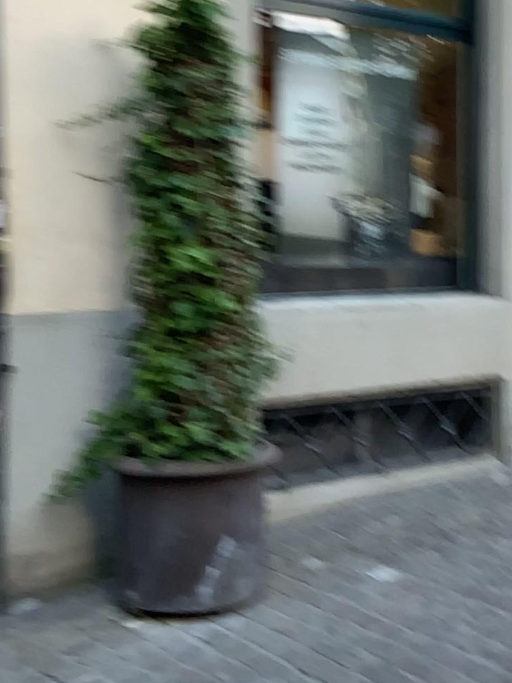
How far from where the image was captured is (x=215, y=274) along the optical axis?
4.08m

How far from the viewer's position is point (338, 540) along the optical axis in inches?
172

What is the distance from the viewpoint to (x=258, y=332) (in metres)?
4.85

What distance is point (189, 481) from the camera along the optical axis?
3.91 m

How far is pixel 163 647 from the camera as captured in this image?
3.59 metres

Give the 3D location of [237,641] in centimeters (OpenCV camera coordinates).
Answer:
(-5, 90, 358)

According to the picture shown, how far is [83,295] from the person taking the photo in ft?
14.1

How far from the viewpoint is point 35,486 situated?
165 inches

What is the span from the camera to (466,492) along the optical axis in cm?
483

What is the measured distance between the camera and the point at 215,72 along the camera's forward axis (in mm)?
4053

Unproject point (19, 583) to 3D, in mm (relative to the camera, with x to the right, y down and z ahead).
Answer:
(-820, 833, 4170)

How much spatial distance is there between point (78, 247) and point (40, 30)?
82 cm

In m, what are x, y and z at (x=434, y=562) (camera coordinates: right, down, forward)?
(0.63, 0.77, 4.09)
